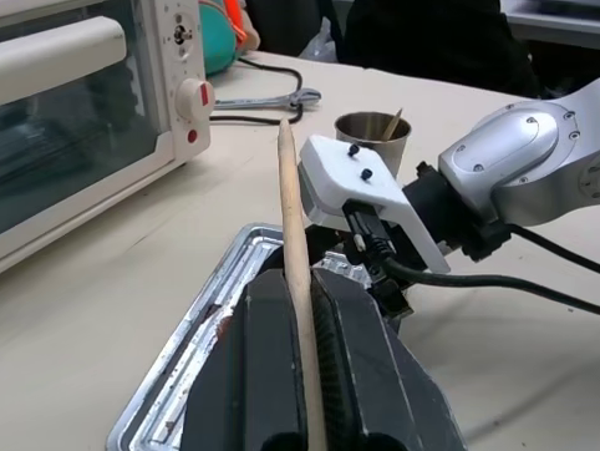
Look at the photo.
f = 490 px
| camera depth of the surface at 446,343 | 32.3 centimetres |
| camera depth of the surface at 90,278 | 37.1 centimetres |
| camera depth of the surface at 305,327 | 8.5 centimetres |
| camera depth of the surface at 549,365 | 31.4 centimetres |
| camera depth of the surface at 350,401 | 6.3 centimetres |
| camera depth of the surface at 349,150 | 27.0 centimetres |
